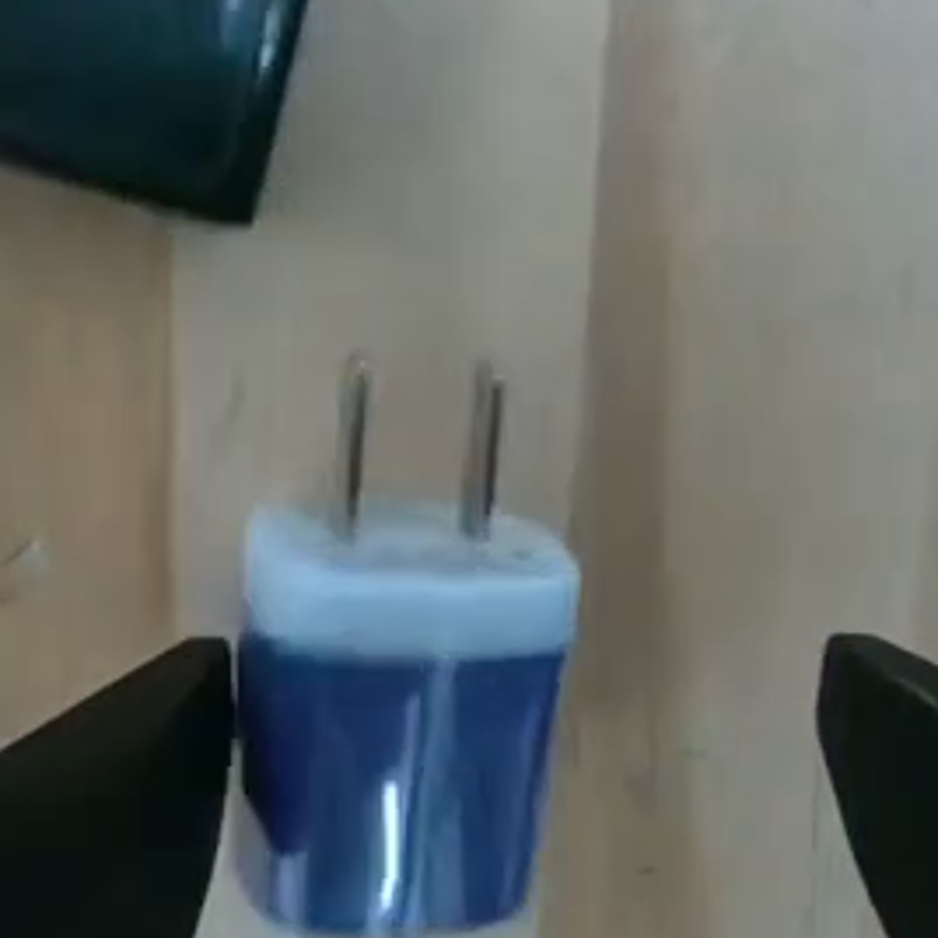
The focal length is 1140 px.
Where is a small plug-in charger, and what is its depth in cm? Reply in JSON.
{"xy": [407, 635], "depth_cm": 9.7}
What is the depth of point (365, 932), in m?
0.104
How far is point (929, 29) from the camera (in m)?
0.124
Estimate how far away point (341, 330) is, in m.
0.117
